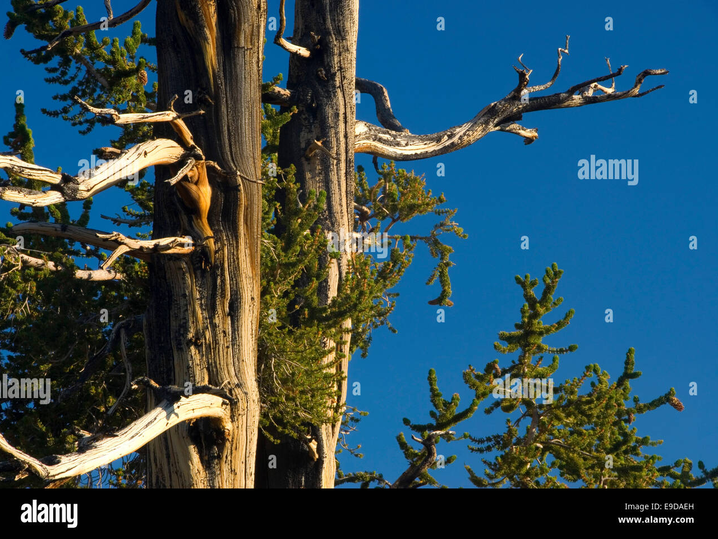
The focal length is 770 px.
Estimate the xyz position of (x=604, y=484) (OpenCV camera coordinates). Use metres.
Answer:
(3.38, 2.95, 10.54)

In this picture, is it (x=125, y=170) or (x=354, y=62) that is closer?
(x=125, y=170)

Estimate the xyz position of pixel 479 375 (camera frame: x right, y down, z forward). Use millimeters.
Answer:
(1561, 1379, 9957)

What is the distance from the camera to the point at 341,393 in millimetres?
10359

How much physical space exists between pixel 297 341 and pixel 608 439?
4.88 meters

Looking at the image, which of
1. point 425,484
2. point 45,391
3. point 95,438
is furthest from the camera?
point 425,484

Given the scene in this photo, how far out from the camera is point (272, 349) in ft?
29.4

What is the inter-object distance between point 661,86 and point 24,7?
9.15 metres

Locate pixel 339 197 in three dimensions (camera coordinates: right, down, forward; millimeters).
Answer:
(-270, -1006, 10703)

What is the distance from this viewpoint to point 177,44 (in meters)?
7.75

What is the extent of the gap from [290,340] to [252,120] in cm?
264

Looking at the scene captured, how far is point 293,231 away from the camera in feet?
29.2

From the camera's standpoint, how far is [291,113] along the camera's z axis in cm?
1031

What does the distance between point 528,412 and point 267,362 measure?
12.8 ft

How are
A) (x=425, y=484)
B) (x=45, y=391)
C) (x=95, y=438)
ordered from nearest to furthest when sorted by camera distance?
(x=95, y=438), (x=45, y=391), (x=425, y=484)

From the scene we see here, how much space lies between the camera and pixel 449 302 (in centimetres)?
1295

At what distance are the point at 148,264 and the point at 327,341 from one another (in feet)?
10.2

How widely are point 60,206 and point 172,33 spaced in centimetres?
308

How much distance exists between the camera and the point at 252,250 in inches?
311

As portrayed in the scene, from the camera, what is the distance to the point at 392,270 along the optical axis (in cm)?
1081

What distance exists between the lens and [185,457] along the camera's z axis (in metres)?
7.47

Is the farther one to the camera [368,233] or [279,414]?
[368,233]
